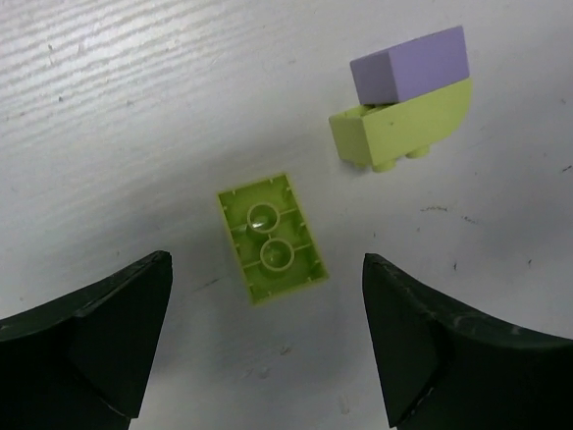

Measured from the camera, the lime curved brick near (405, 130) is 15 cm away.
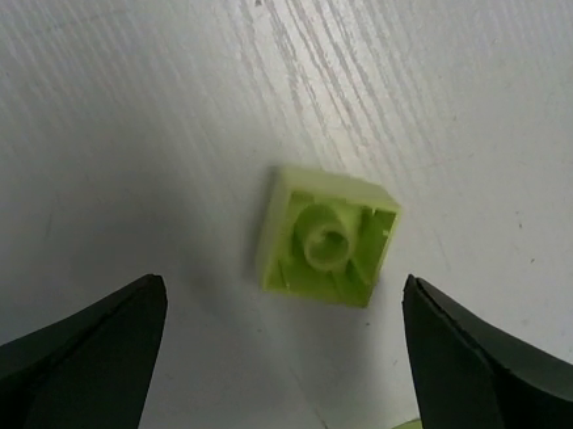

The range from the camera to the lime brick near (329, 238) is 14 cm.
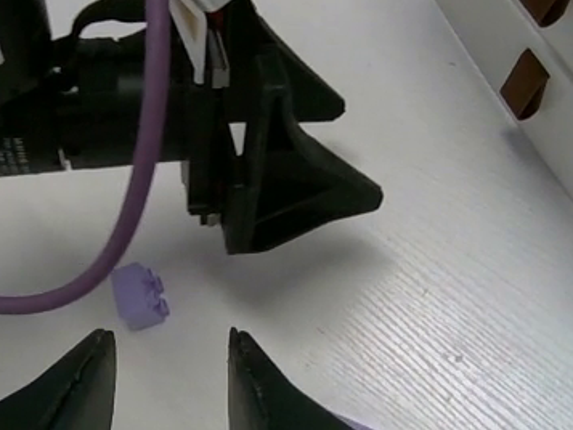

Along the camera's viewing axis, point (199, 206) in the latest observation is 31 cm out.
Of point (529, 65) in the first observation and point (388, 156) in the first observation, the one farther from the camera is point (529, 65) in the first observation.
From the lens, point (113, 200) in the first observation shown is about 15 cm away.
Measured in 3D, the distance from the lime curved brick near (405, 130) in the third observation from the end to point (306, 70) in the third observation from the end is 5 cm.
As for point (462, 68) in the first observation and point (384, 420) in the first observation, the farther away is point (384, 420) in the first observation.
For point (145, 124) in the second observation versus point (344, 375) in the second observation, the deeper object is point (344, 375) in the second observation.
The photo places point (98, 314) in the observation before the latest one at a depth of 11 cm.
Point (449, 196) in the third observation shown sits 39 cm from the camera.
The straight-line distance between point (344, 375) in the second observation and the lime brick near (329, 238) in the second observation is 6 cm.
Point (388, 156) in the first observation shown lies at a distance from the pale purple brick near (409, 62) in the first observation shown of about 3 cm.
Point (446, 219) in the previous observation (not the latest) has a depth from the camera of 17 cm.
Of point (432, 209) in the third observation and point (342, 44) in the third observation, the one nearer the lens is point (432, 209) in the third observation.
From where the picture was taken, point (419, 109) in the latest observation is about 42 cm away.
